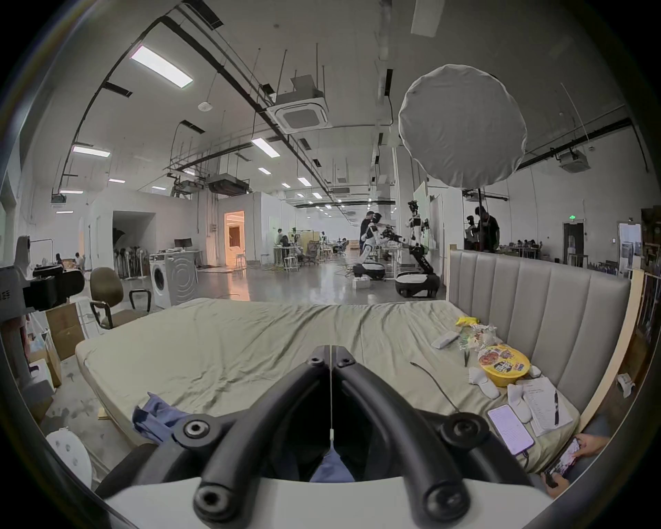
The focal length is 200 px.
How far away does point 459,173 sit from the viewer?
1037 millimetres

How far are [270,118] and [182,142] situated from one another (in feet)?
15.693

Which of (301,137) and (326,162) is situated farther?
(326,162)

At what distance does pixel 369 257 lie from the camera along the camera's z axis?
472.0cm

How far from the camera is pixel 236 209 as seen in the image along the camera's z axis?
731.3 cm

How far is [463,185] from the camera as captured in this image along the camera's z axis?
3.542 ft

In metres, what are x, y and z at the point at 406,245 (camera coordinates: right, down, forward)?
(1.196, -0.305, 2.938)

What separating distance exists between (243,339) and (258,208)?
7302mm

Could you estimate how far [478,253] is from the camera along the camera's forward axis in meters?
0.818

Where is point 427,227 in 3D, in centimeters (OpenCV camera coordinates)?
(151.5, -58.9, 279.4)

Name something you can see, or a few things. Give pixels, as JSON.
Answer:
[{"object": "notepad", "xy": [544, 404]}, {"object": "padded headboard", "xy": [536, 307]}, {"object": "yellow noodle bowl", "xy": [502, 362]}, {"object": "phone", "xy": [510, 427]}]

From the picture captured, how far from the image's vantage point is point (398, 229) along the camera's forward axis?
597.3 centimetres

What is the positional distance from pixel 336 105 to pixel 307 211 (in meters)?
4.320

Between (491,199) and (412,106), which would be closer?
(412,106)

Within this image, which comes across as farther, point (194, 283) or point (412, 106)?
point (194, 283)

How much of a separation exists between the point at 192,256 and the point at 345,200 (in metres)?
6.651

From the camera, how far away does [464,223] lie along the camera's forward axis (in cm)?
233.5

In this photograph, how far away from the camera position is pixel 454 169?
1.036 meters
